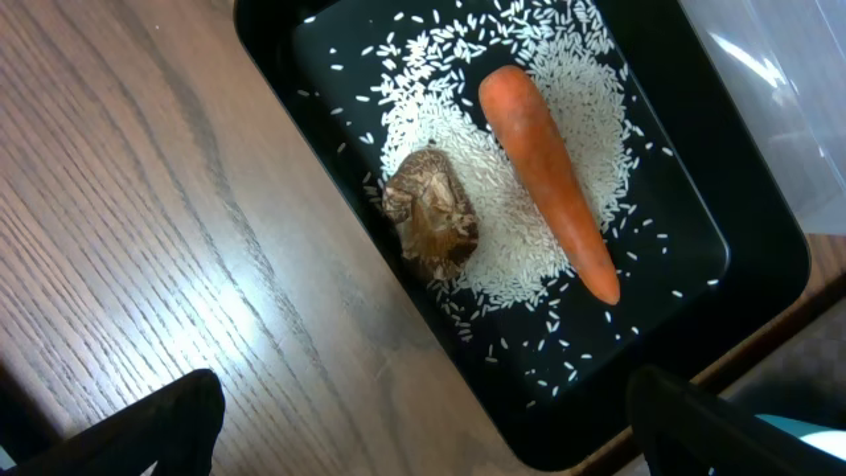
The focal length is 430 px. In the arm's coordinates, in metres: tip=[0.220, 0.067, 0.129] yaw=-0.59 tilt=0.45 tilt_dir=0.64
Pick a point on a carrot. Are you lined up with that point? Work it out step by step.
Carrot: at (516, 107)
Going straight down, the gripper lands at: (384, 291)
Error right in the picture ≈ 0.061 m
Error up in the picture ≈ 0.094 m
Picture right, in the arm's axes = (cos(yaw), sin(yaw)) = (cos(-0.59), sin(-0.59)) = (0.831, -0.556)
Picture up, in the arm's axes = (-sin(yaw), cos(yaw)) = (0.556, 0.831)
Move = error right × picture right + error up × picture up = 0.061 × (0.831, -0.556) + 0.094 × (0.556, 0.831) = (0.103, 0.044) m
New position = tip + move = (0.220, 0.067) + (0.103, 0.044) = (0.323, 0.111) m
Distance to move = √(0.103² + 0.044²) = 0.112 m
Lined up (within 0.02 m)? 0.112 ≥ 0.02, so no
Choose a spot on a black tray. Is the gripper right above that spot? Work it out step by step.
Black tray: at (727, 218)
Going straight down, the gripper lands at: (384, 291)
Error right in the picture ≈ 0.199 m
Error up in the picture ≈ 0.041 m
Picture right, in the arm's axes = (cos(yaw), sin(yaw)) = (cos(-0.59), sin(-0.59)) = (0.831, -0.556)
Picture up, in the arm's axes = (-sin(yaw), cos(yaw)) = (0.556, 0.831)
Move = error right × picture right + error up × picture up = 0.199 × (0.831, -0.556) + 0.041 × (0.556, 0.831) = (0.188, -0.077) m
New position = tip + move = (0.220, 0.067) + (0.188, -0.077) = (0.408, -0.010) m
Distance to move = √(0.188² + (-0.077)²) = 0.203 m
Lined up (within 0.02 m)? 0.203 ≥ 0.02, so no
